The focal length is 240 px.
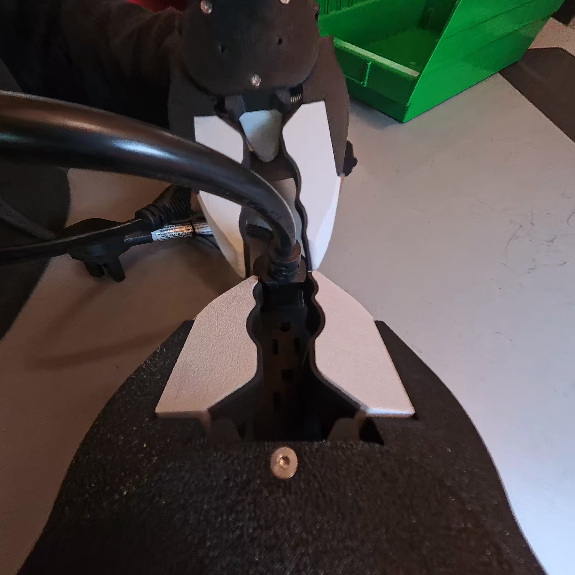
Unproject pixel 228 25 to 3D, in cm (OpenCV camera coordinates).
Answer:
(-3.1, -13.5, 12.4)

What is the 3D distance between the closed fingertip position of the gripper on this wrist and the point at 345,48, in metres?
0.30

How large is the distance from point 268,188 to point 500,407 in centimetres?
18.5

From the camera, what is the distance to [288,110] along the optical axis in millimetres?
140

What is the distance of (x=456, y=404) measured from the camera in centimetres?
6.3

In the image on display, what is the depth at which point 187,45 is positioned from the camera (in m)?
0.12

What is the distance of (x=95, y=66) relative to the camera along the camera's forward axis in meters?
0.23

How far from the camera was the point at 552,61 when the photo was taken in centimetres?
36.2

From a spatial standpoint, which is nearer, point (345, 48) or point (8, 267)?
point (8, 267)

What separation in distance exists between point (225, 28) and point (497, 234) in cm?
24.6

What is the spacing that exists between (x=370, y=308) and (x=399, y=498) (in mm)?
143

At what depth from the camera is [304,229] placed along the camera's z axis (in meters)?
0.14

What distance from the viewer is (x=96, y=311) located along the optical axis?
0.599 ft

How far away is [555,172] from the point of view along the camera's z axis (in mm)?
245

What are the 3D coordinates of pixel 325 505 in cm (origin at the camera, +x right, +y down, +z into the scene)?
(0.7, 3.9, 4.3)

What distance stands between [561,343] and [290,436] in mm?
194

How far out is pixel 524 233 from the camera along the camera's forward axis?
8.22 inches

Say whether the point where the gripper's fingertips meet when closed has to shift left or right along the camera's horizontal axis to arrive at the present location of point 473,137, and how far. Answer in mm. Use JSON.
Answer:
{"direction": "right", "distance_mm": 214}

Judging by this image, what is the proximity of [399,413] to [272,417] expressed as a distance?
0.07 meters

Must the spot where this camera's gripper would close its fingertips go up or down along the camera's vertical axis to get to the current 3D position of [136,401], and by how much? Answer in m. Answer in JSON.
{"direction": "down", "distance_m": 0.039}

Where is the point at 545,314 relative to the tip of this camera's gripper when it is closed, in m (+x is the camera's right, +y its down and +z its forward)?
(0.186, 0.027, 0.029)

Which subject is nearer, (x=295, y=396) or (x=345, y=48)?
(x=295, y=396)

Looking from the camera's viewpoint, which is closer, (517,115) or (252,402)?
(252,402)

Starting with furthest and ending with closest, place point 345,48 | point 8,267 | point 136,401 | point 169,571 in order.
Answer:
point 345,48, point 8,267, point 136,401, point 169,571

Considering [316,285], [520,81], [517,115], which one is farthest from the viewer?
[520,81]

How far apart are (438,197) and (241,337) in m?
0.24

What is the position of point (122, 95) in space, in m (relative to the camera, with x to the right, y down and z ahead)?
(-0.167, -0.194, 0.244)
